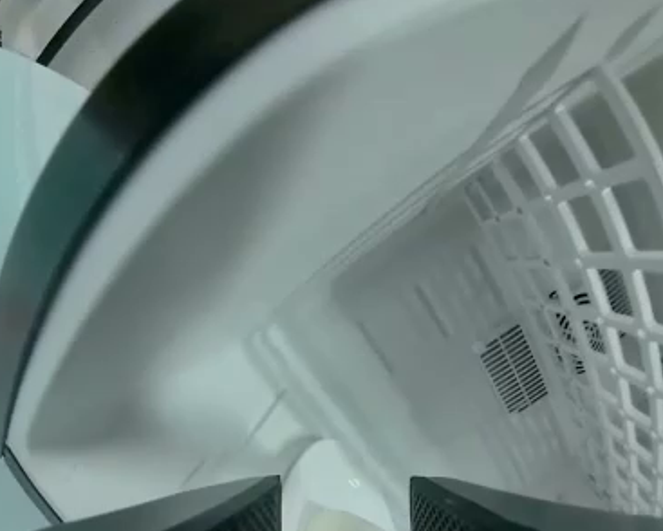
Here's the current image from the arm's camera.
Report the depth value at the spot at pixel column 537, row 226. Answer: Roughly 0.133 m
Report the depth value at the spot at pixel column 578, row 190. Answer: Roughly 0.088 m
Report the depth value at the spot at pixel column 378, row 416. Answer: Roughly 0.228 m
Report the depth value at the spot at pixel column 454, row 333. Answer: Roughly 0.222 m
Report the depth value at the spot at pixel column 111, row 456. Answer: Roughly 0.068 m
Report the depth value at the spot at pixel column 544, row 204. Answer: Roughly 0.115 m
